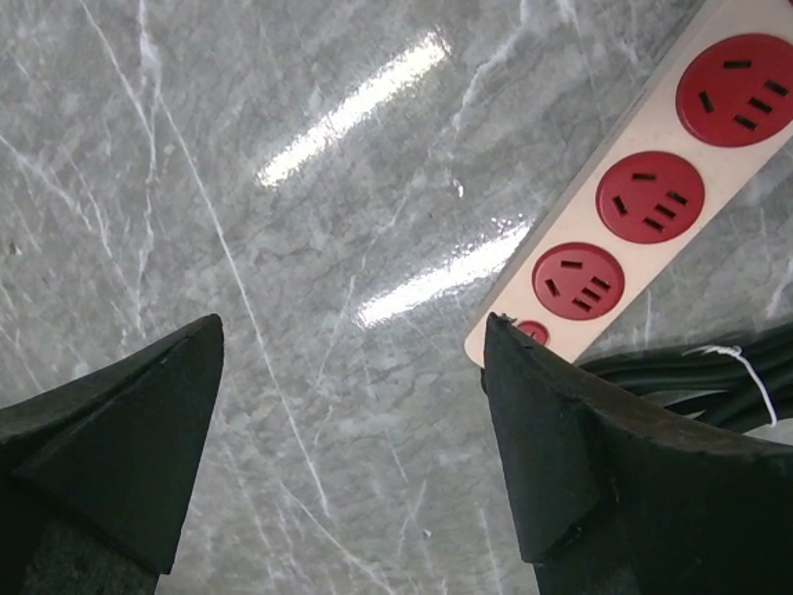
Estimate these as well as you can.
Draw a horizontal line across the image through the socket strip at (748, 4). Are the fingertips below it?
yes
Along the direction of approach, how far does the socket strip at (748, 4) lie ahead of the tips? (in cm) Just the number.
8.8
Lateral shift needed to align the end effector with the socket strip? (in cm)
12.2 right
